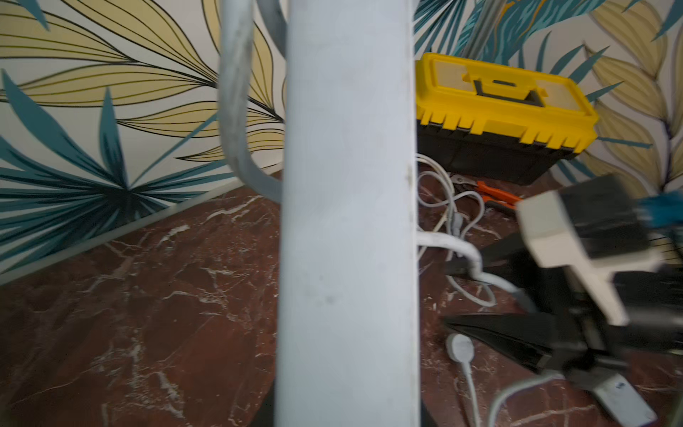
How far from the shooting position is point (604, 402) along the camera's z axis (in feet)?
1.134

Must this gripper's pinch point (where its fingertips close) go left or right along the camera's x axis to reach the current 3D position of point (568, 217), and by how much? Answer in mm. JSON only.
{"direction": "right", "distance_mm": 124}

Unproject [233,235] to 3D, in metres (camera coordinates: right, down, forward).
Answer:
(-0.200, 0.040, 0.448)

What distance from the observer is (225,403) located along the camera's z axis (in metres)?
0.321

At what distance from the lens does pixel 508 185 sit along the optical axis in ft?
1.922

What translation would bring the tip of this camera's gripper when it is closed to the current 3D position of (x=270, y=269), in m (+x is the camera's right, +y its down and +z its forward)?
(-0.124, 0.044, 0.325)

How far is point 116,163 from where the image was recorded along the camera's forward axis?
0.379 m

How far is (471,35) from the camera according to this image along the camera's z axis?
2.158 feet

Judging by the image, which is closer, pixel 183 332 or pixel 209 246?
pixel 183 332

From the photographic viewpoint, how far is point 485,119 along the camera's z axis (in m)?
0.455

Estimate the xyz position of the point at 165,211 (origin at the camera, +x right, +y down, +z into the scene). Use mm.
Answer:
(-347, -2, 474)

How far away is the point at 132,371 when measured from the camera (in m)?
0.329

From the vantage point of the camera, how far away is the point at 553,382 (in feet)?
1.223

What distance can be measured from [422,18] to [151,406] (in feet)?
2.644

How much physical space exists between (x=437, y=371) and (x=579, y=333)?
251 mm

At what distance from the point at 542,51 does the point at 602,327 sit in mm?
676

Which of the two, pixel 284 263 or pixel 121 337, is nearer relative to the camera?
pixel 284 263

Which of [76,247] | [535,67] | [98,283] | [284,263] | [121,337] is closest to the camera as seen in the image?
[284,263]

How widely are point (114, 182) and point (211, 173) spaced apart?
0.489 ft

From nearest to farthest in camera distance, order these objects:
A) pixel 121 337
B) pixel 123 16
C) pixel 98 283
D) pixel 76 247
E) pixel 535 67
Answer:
pixel 123 16 → pixel 121 337 → pixel 98 283 → pixel 76 247 → pixel 535 67

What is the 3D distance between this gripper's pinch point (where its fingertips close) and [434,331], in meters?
0.361

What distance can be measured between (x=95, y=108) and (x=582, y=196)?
516 millimetres

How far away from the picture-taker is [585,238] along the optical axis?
0.417 ft

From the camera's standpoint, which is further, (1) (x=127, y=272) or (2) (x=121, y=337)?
(1) (x=127, y=272)

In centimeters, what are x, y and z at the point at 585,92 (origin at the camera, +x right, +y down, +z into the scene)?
(55.5, -25.5, 54.0)

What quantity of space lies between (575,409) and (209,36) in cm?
74.2

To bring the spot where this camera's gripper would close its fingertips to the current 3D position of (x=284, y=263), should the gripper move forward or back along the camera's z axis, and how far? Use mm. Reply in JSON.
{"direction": "back", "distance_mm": 43}
